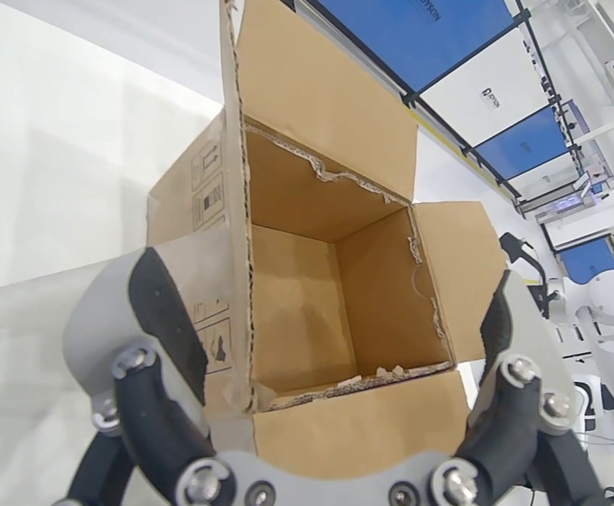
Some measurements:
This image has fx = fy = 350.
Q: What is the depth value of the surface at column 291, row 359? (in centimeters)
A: 43.2 centimeters
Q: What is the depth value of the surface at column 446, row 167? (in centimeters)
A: 343.2 centimeters
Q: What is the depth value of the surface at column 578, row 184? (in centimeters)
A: 493.6 centimeters
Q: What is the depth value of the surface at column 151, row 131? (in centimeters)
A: 42.2 centimeters
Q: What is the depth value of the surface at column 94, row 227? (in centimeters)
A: 33.8 centimeters
